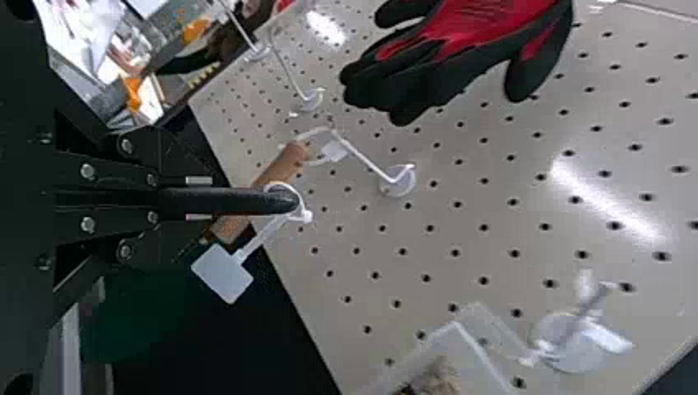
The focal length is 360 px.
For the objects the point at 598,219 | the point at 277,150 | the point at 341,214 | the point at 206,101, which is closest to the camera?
the point at 598,219

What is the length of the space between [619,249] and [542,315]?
6.5cm

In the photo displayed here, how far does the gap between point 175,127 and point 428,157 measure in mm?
429

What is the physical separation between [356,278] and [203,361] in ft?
0.58

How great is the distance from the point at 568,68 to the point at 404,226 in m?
0.20

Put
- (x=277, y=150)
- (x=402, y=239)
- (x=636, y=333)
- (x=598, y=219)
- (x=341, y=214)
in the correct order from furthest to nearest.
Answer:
(x=277, y=150) > (x=341, y=214) > (x=402, y=239) > (x=598, y=219) > (x=636, y=333)

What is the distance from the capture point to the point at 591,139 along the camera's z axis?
27.0 centimetres

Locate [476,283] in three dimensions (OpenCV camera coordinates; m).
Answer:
(0.086, 0.062, 0.252)

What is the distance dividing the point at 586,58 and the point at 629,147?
0.10m

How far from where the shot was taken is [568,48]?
320mm

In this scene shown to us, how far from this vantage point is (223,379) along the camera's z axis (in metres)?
0.32

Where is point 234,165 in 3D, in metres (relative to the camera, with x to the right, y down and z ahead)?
(-0.144, -0.037, 0.429)

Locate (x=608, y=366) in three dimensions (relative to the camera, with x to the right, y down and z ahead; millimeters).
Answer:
(144, 97, 202)

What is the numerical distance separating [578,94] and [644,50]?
6.2 centimetres

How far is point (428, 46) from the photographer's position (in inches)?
9.15

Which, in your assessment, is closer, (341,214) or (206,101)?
(341,214)

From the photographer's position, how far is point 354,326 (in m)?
0.27

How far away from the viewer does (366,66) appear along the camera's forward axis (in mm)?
233

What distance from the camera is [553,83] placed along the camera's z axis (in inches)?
12.14

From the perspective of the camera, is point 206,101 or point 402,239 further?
point 206,101

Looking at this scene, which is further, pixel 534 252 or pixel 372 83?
pixel 534 252

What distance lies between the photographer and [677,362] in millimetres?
198

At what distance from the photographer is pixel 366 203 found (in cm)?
32.4
